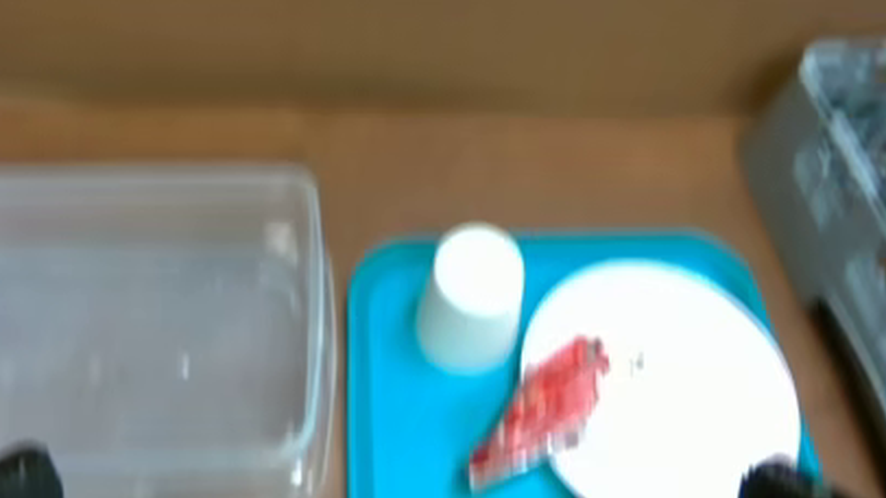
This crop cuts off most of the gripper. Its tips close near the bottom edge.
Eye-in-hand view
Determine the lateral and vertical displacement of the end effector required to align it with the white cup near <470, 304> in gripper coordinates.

Move the gripper 0.042 metres right and 0.157 metres down.

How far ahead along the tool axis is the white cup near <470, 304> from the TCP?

Still 0.299 metres.

